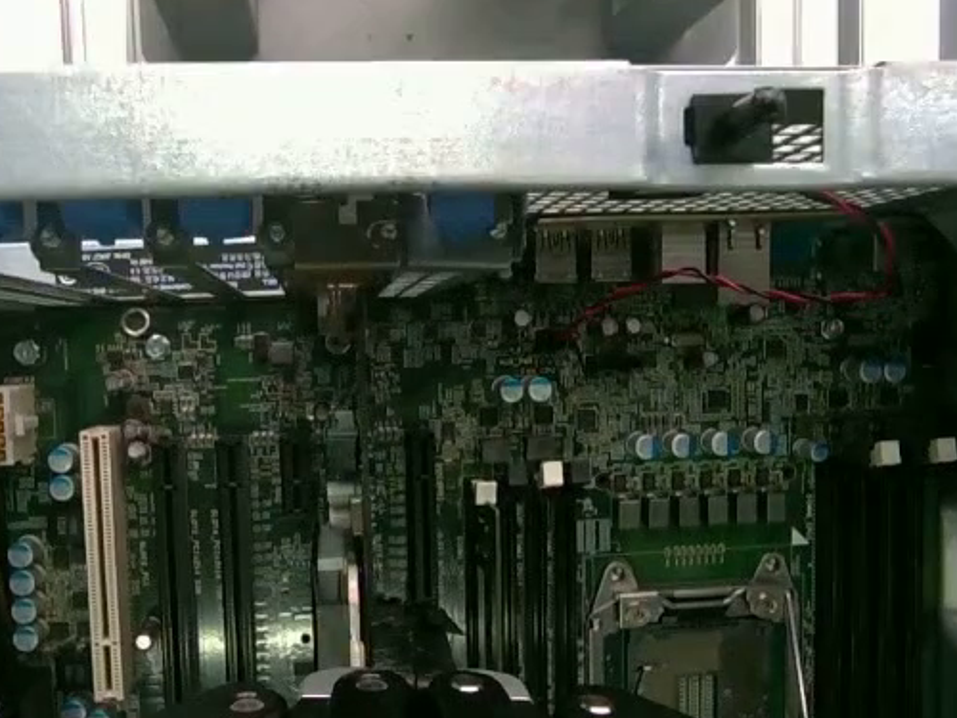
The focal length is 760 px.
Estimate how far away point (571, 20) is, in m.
0.26
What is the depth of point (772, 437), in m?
0.26
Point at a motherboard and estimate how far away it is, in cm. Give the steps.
Position in the image: (544, 477)
Endpoints: (2, 476), (816, 489)
Size in pixels = √((816 - 2)² + (489 - 476)²) = 814 px
Actual size ≈ 27.6 cm
Distance = focal length · actual size / size in pixels = 760 · 27.6 / 814 = 25.8 cm
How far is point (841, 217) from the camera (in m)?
0.24
